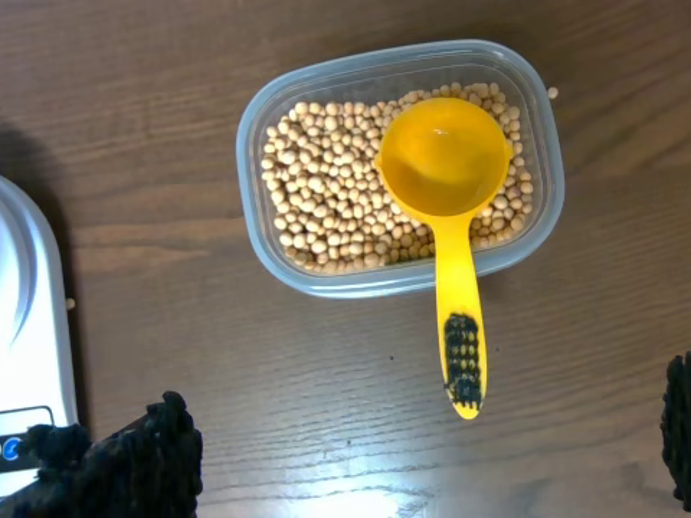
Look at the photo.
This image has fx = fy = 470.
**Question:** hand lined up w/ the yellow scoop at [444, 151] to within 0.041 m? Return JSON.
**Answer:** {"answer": true}

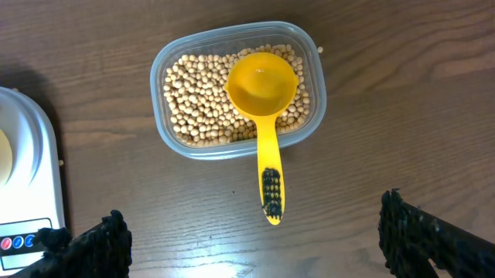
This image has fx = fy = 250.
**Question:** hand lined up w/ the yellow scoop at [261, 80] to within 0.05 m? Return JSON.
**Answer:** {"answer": true}

